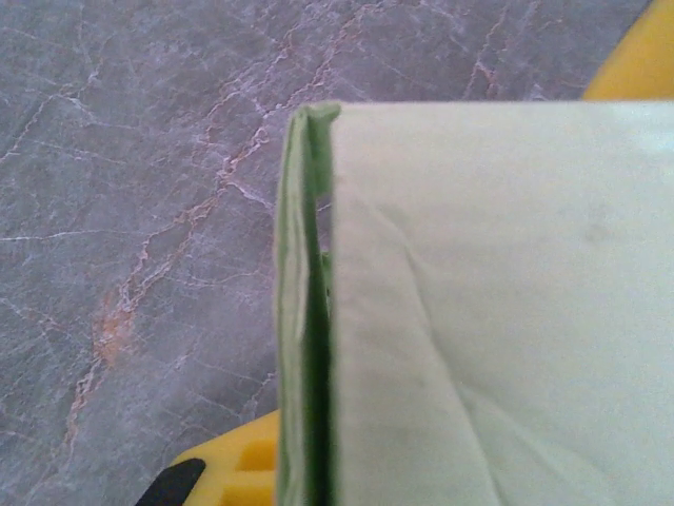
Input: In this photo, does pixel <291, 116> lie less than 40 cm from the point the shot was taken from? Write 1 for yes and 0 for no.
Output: 1
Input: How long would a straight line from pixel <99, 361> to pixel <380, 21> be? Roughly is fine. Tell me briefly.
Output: 19 cm or so.
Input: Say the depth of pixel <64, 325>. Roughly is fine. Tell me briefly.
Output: Estimated at 12 cm.
